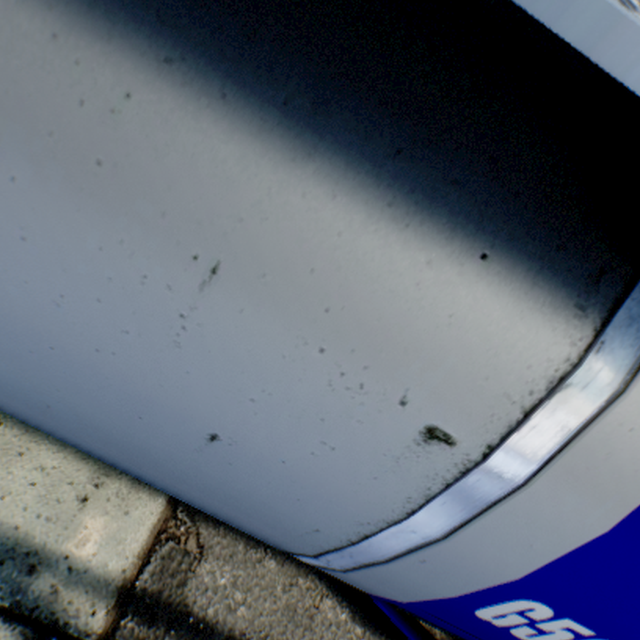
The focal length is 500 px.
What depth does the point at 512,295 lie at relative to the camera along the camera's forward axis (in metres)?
1.06

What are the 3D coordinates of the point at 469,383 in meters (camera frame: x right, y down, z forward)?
(0.34, 0.14, 1.15)

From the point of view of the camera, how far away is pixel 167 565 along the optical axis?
2.78 meters

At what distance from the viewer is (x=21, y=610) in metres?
2.45

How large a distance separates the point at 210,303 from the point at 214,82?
0.46 meters

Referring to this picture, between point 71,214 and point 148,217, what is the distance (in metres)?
0.16

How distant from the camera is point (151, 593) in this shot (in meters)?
2.69

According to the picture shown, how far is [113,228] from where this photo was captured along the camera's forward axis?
106 centimetres

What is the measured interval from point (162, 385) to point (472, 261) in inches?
32.4

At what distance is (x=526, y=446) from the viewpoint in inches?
47.9

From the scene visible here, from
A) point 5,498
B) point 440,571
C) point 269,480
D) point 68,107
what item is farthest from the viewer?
point 5,498

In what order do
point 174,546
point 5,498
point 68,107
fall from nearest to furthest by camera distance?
point 68,107
point 5,498
point 174,546

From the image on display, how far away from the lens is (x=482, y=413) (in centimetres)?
119

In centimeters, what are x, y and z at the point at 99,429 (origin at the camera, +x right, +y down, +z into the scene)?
(-67, 33, 161)

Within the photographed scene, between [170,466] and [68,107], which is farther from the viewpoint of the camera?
[170,466]

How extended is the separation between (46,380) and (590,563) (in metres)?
1.59

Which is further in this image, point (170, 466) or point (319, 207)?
point (170, 466)

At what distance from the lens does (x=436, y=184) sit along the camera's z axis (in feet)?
3.25

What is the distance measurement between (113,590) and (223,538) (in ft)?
1.91

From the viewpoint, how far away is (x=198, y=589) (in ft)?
9.16

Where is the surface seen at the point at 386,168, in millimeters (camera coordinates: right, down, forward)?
(135, -306, 980)

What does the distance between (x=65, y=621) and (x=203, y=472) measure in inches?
59.2

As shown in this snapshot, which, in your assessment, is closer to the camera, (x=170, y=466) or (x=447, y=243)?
(x=447, y=243)
